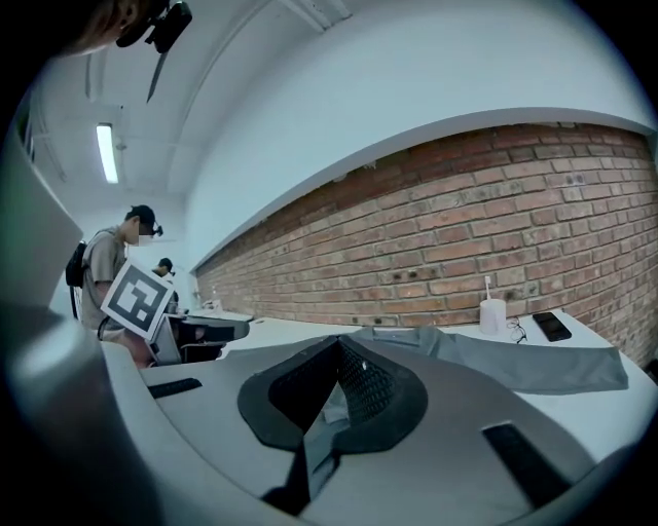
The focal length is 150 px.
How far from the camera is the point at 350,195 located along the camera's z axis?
645 mm

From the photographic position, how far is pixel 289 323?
0.872 metres

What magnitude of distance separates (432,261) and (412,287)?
0.117 m

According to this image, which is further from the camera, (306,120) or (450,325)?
(306,120)

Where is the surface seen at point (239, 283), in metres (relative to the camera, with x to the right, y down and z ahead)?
(-0.905, 0.195, 1.292)

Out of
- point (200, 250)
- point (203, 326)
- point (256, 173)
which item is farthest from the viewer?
point (200, 250)

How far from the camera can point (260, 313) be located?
3.665ft

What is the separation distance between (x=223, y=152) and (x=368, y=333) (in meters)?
1.887

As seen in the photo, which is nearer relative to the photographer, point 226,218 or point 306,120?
point 306,120

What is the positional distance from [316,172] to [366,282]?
491 mm

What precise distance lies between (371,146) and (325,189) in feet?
1.044

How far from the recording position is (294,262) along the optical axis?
2.812 ft

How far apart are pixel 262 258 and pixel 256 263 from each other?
4.10 inches

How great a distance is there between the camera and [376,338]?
51.0 centimetres

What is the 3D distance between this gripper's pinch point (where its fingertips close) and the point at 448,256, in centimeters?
53.3

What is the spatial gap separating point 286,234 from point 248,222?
295 mm

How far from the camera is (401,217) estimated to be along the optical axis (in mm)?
543

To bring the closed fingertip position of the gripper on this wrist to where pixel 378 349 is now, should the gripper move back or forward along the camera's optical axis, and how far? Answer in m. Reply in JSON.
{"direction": "back", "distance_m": 0.022}

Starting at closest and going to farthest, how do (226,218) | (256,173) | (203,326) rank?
(203,326), (256,173), (226,218)

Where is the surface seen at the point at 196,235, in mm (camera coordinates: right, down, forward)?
(-1995, -375, 1759)

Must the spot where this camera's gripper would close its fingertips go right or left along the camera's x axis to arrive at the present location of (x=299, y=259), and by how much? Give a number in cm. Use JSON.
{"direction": "left", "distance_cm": 19.6}

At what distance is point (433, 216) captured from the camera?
0.481m

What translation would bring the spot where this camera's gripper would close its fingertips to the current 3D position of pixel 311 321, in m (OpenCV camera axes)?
(-0.136, 0.274, 0.716)

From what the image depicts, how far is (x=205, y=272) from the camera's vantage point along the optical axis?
2046 mm

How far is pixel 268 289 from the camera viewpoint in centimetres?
101.7

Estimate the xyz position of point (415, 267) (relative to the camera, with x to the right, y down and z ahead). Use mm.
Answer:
(286, 20, 528)

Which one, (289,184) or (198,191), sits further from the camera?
(198,191)
